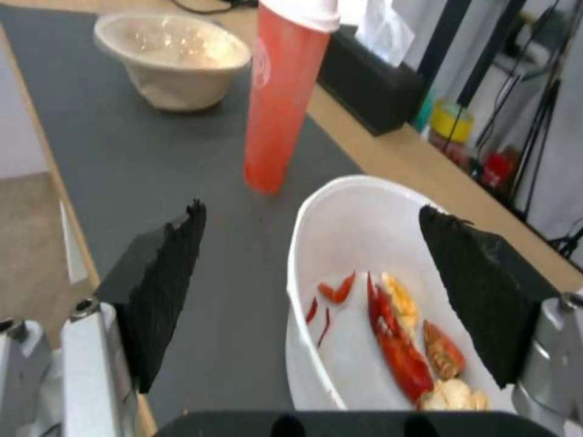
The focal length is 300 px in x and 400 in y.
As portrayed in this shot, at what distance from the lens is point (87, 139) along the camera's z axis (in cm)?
36.4

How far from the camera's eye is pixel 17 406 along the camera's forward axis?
0.066 m

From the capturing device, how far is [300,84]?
30.6 centimetres

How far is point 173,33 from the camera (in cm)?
46.7

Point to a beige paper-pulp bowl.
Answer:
(173, 57)

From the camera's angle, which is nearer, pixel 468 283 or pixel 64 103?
pixel 468 283

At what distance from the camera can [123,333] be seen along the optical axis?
8.0 centimetres

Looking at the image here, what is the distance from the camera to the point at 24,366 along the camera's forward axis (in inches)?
2.67

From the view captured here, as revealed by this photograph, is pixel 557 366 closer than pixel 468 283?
Yes

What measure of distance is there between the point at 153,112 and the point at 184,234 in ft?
1.209

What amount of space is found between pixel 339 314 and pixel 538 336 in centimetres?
25.0

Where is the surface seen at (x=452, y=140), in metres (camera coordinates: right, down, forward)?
(0.483, -0.174, 0.878)

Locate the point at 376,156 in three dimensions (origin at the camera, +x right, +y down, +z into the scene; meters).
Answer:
(0.159, -0.085, 0.551)

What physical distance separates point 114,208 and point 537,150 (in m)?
2.614

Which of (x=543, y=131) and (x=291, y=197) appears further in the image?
(x=543, y=131)

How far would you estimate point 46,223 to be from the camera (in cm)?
111.9

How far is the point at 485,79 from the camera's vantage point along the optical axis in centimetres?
137.6

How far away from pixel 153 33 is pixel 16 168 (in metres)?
1.203
